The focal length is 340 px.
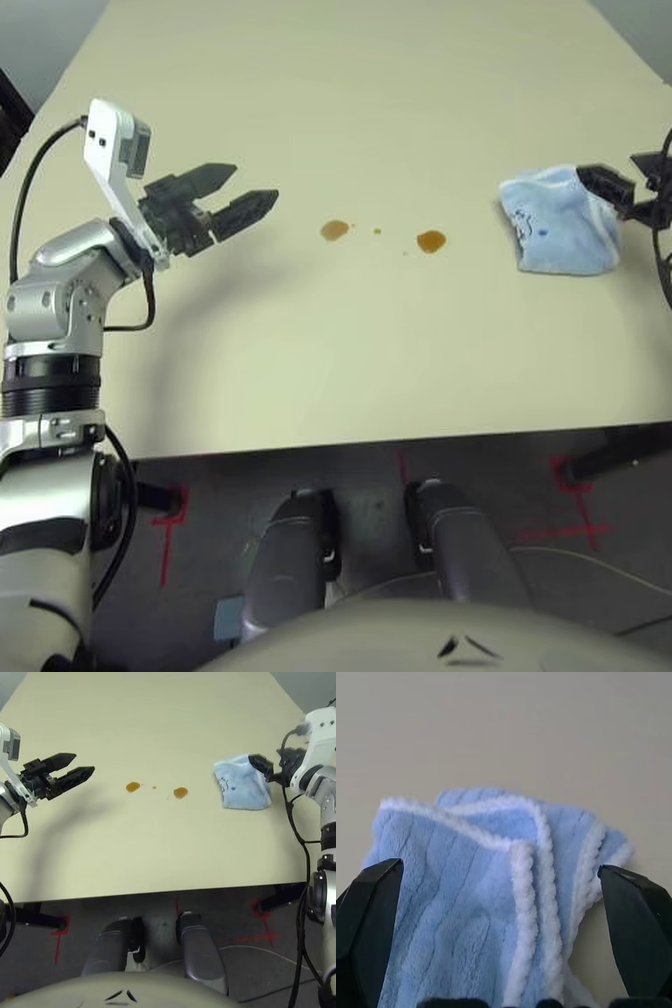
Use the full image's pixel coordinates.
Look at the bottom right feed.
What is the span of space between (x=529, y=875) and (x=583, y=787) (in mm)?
126

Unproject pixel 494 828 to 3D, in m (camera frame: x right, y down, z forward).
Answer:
(-0.005, -0.005, 0.170)

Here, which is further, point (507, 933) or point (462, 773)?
point (462, 773)

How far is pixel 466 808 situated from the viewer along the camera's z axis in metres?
0.178

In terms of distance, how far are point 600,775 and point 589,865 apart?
117 mm

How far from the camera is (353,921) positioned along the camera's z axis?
80mm

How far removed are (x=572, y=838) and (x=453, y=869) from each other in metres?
0.057

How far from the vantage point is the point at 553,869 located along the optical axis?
0.150 metres

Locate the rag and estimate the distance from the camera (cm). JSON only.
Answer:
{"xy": [489, 902], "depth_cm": 14.7}

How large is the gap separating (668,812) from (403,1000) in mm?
199

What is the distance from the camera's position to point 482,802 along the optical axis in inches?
7.01

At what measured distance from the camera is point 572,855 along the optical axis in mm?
159

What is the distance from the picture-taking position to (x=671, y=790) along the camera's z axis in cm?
24.4

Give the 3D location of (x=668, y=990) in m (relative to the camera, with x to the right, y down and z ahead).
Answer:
(0.039, 0.036, 0.083)

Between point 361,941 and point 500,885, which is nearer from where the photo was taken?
point 361,941

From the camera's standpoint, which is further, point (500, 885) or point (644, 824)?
point (644, 824)

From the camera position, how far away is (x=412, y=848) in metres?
0.160

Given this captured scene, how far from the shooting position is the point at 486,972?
0.437ft
